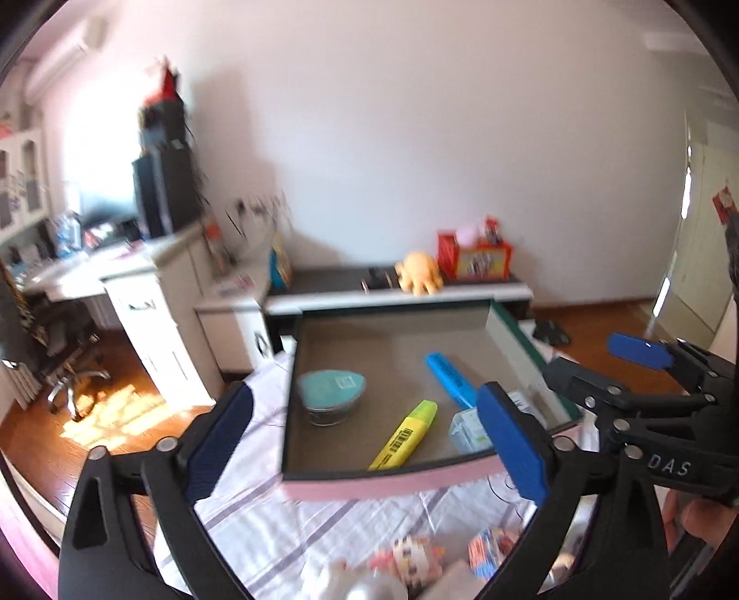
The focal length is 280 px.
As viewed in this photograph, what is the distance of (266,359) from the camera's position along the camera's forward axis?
46.42 inches

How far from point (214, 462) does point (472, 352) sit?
0.36m

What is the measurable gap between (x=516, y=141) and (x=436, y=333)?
1.34 metres

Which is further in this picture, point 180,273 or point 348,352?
point 180,273

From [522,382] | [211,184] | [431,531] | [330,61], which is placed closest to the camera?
[431,531]

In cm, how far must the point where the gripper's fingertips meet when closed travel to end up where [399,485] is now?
13.7

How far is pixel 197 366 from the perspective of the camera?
3.350 feet

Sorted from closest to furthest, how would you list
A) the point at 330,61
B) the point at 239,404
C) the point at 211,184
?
the point at 239,404 < the point at 330,61 < the point at 211,184

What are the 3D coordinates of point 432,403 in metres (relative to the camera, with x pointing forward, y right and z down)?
(0.281, 0.073, 0.105)

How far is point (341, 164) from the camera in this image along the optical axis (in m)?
1.17

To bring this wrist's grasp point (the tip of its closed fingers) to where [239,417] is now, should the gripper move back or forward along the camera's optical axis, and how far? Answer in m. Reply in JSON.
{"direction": "back", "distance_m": 0.037}

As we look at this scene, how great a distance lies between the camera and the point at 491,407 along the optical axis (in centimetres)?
9.5

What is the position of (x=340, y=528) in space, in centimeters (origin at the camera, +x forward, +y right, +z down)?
(18.5, -1.9, 19.0)

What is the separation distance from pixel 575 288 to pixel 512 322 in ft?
6.09

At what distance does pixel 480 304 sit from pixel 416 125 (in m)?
1.08

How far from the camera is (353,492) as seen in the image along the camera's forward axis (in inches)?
7.81

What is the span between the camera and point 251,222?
1.23 meters

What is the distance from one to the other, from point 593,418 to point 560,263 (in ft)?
5.46

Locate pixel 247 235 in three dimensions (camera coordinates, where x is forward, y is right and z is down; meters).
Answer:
(1.259, -0.550, -0.329)

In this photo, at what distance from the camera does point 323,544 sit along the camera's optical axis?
0.558 feet

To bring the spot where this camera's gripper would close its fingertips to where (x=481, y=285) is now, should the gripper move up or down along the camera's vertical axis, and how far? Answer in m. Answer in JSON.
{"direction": "up", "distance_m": 0.118}

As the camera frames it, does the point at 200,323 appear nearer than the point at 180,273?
No

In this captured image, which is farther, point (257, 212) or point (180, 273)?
point (257, 212)

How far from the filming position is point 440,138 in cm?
113.3

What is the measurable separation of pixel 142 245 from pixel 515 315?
1.68 meters

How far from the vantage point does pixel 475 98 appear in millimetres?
1029

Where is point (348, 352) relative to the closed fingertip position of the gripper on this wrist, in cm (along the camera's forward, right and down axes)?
(24.8, -1.8, 3.0)
